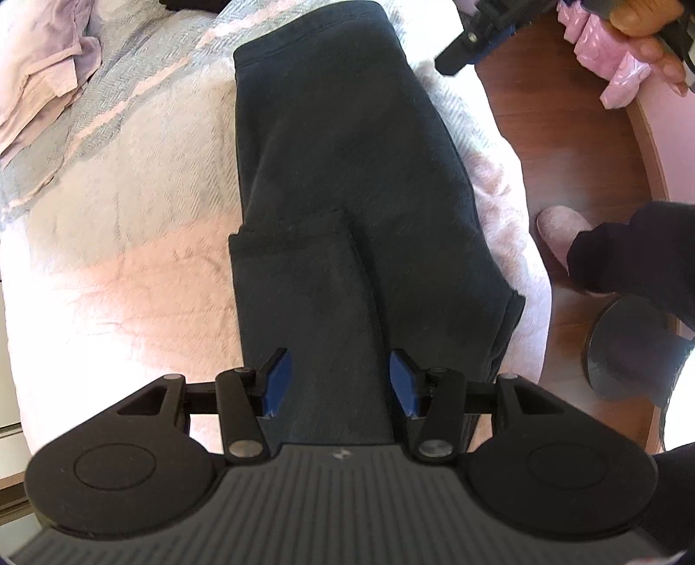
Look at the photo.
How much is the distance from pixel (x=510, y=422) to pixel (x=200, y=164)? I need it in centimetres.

I'd say 37.5 cm.

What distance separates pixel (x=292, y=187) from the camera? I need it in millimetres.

It's about 254 mm away.

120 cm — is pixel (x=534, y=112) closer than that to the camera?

Yes

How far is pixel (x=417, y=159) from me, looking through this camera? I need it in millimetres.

221 mm.

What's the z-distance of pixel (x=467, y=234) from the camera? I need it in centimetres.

The depth is 21.5 cm.

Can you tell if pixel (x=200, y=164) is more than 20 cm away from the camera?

Yes

